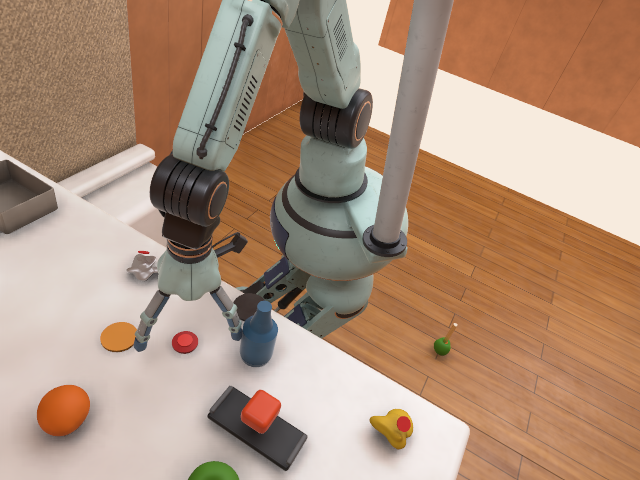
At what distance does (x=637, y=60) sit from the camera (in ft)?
12.435

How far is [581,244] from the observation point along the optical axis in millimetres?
2775

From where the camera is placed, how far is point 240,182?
2.555m

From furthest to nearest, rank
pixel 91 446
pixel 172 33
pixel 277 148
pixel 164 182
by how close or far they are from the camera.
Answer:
pixel 277 148 > pixel 172 33 > pixel 91 446 > pixel 164 182

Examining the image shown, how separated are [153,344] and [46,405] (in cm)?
17.9

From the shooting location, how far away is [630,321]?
2.345 m

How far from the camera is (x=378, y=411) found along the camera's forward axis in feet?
2.452

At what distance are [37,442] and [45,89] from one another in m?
1.200

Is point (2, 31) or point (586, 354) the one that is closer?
point (2, 31)

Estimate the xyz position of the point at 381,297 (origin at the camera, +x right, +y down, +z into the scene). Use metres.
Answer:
(0.281, 0.263, 2.122)

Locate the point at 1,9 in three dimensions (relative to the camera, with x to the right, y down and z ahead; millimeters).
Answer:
(-837, -606, 1221)

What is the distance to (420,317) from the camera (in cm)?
207.9

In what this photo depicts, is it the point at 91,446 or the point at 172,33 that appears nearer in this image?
the point at 91,446

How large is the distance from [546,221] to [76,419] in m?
2.879

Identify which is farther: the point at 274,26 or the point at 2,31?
the point at 2,31

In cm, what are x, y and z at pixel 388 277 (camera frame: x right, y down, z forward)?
(32.9, 18.0, 223.0)

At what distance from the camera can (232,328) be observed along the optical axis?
717 millimetres

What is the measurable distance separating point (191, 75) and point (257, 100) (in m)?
0.700

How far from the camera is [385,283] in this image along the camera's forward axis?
2.195 m

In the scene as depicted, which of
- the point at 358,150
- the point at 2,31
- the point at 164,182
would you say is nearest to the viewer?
the point at 164,182

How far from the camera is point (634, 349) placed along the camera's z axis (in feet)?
7.221

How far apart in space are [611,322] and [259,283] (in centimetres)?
188.8

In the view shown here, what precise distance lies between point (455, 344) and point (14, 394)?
5.590 feet
